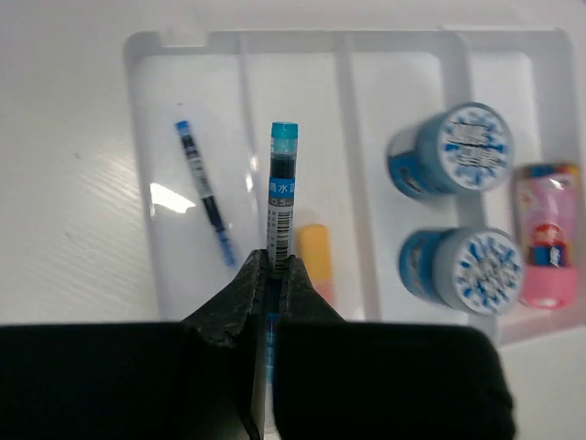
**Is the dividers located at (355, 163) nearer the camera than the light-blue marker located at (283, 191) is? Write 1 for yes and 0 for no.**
0

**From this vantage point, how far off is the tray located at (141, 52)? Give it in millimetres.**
261 mm

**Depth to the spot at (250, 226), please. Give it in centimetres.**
28.5 cm

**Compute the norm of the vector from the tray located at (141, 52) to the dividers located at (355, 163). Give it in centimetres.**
17.9 cm

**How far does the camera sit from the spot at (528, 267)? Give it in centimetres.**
33.5 cm

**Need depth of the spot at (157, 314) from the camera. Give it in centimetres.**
26.8 cm

